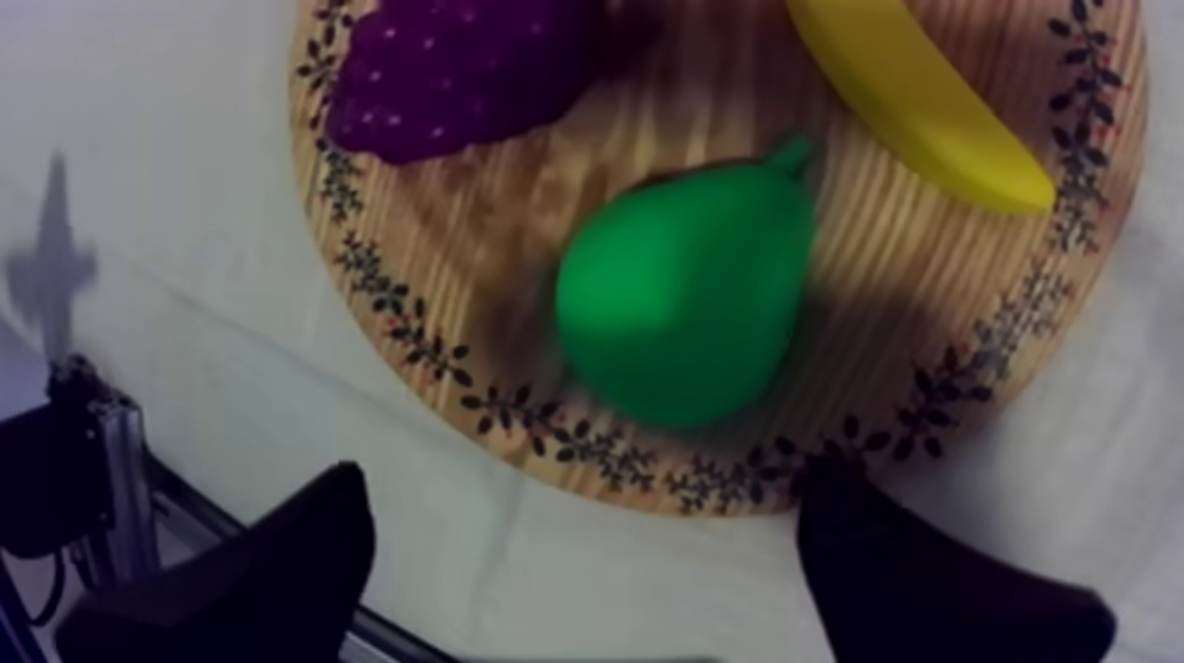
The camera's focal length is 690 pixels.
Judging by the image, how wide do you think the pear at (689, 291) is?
roughly 7.2cm
